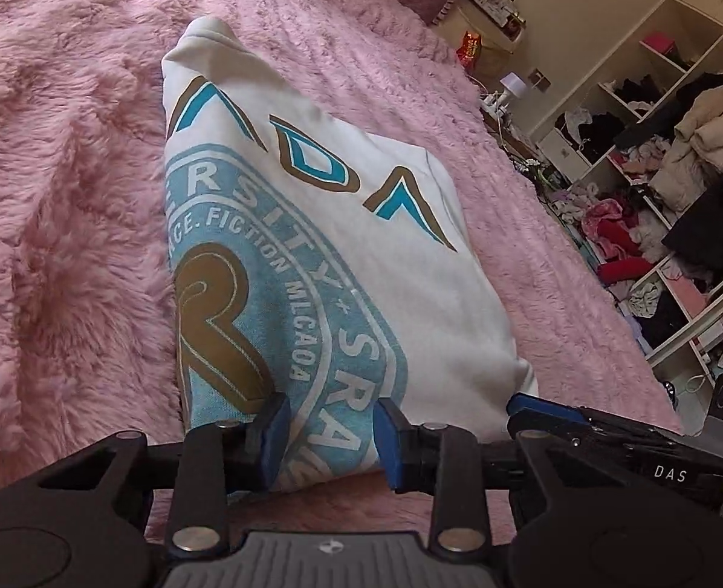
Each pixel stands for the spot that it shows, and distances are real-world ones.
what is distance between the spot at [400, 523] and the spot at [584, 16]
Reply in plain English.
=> My estimate is 296.7 centimeters.
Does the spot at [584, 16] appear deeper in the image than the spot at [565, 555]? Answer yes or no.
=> yes
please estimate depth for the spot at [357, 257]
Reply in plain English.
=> 23.2 centimeters from the camera.
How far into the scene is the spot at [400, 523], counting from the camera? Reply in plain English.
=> Around 17.0 centimeters.
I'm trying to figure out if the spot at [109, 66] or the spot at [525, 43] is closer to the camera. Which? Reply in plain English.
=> That would be the spot at [109, 66].
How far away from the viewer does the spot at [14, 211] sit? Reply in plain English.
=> The spot at [14, 211] sits about 13.4 centimeters away.
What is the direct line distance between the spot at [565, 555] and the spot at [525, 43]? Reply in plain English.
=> My estimate is 281.6 centimeters.
